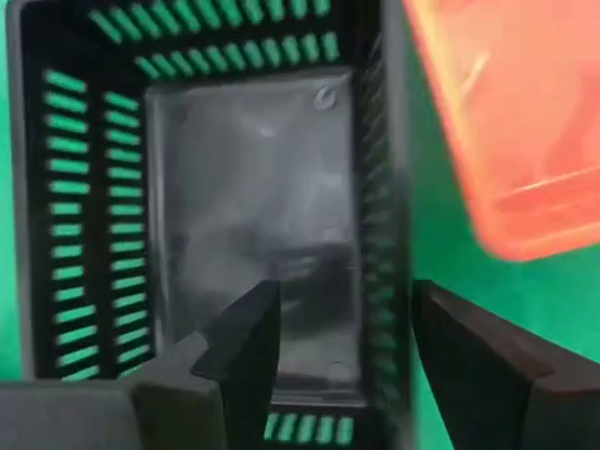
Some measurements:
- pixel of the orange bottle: Not visible
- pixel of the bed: No bed in view
- the black basket near 239,188 distance to camera (centimetres): 16
- depth separation pixel 590,373 to pixel 595,144 (centimetres): 9
